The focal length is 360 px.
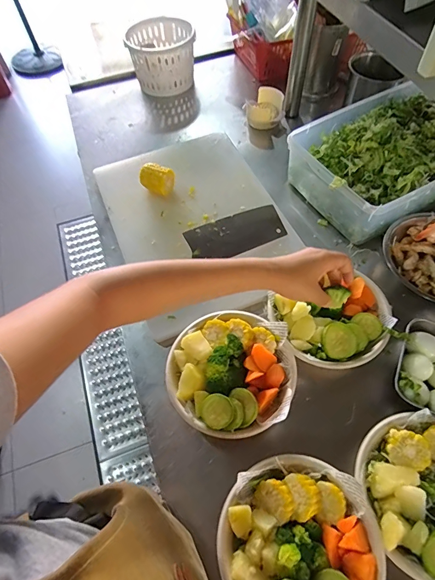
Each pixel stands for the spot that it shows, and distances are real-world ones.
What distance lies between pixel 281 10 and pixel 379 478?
3.397 feet

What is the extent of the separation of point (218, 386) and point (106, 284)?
0.239m

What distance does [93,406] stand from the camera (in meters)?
1.287

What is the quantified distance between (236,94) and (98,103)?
350mm

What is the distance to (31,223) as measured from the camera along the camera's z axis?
5.203 ft

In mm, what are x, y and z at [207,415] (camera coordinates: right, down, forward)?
(-13, 169, 487)

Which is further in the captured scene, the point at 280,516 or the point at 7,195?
the point at 7,195

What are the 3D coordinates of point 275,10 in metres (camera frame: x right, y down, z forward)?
(0.145, -0.699, 0.902)

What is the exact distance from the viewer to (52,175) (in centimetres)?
175.2

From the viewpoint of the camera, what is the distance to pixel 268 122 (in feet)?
2.713

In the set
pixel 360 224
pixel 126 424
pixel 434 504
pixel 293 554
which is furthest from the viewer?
pixel 126 424

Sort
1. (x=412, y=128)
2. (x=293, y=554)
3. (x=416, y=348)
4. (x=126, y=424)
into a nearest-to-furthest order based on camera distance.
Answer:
(x=293, y=554)
(x=416, y=348)
(x=412, y=128)
(x=126, y=424)

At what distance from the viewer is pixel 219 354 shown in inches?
20.26

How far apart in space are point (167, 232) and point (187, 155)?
0.681 feet

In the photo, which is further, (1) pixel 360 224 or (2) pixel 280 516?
(1) pixel 360 224

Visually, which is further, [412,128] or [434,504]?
[412,128]

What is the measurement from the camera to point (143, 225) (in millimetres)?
685

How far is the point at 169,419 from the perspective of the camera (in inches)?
20.81

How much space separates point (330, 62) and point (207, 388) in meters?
0.812

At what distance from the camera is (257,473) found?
45.1 centimetres

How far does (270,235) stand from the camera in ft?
2.177

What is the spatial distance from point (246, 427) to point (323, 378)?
183mm

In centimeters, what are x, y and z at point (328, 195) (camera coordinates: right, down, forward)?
(20.4, -17.2, 65.8)
